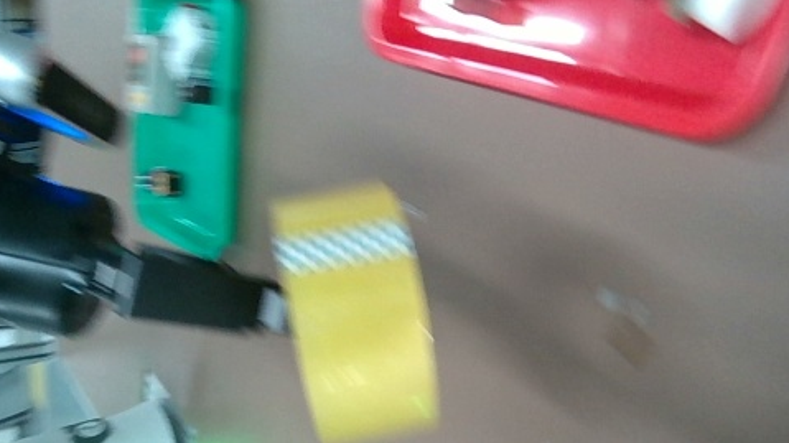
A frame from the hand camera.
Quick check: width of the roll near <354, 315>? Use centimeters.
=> roughly 6cm
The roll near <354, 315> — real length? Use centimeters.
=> roughly 11cm
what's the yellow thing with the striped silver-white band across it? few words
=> a roll of tape
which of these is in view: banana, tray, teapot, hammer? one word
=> Tray
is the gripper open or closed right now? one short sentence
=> It's partly open, with its jaws apart.
